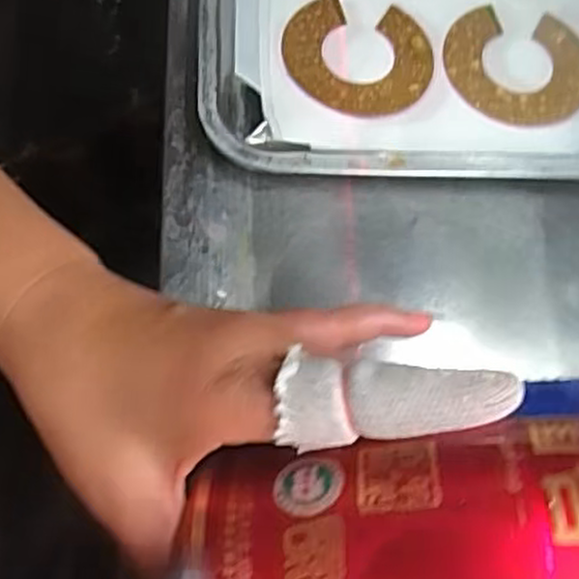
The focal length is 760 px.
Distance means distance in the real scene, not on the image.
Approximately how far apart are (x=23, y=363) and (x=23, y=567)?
138 mm

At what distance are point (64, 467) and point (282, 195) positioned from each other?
18.3 cm

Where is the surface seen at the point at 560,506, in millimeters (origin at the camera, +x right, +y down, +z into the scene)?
(78, 62, 221)

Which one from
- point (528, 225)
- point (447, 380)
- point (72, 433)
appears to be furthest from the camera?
point (528, 225)

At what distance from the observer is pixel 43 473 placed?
35.8cm

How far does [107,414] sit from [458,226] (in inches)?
8.60

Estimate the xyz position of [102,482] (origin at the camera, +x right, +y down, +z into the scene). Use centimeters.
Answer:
(-5.9, 6.1, 24.9)

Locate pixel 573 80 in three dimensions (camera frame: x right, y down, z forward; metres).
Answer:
(0.163, -0.120, 0.421)

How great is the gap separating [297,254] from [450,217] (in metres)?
0.084

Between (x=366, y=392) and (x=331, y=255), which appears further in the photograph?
(x=331, y=255)

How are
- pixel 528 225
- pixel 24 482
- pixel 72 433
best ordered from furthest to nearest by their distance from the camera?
pixel 528 225 → pixel 24 482 → pixel 72 433

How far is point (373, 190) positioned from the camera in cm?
39.4

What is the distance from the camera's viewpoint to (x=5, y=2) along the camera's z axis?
853mm

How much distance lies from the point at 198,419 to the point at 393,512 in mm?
65

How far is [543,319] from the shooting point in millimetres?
378

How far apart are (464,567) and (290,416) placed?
0.066m

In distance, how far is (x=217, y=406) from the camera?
0.234 metres

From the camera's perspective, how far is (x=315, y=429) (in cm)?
22.4

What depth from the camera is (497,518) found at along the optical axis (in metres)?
0.223

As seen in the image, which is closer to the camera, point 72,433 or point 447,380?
point 447,380

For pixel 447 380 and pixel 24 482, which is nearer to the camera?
pixel 447 380

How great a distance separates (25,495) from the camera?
1.167 feet

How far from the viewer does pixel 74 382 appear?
0.246 metres
